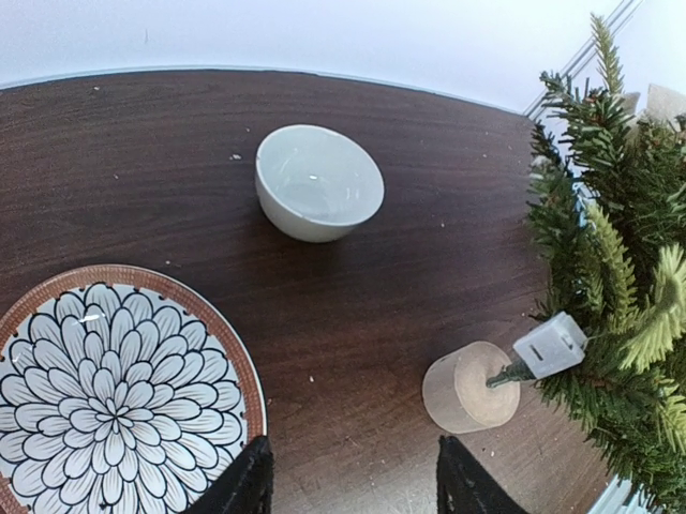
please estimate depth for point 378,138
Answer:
about 18.3in
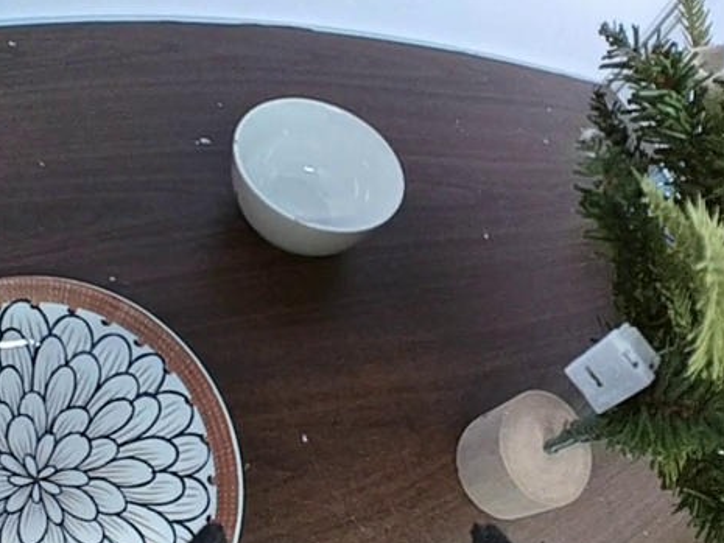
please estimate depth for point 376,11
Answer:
about 22.8in
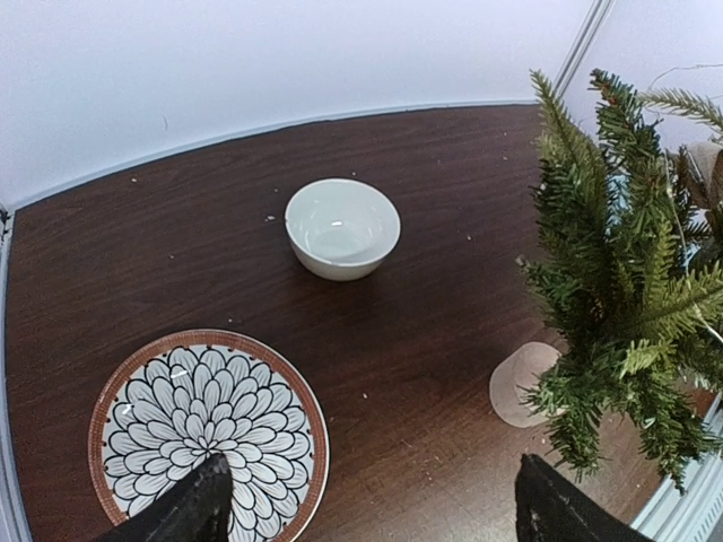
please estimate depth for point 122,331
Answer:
about 13.0in
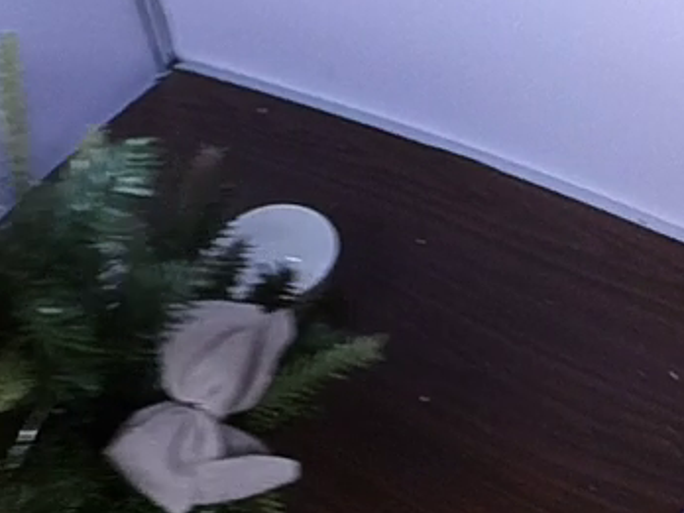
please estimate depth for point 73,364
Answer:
about 8.6in
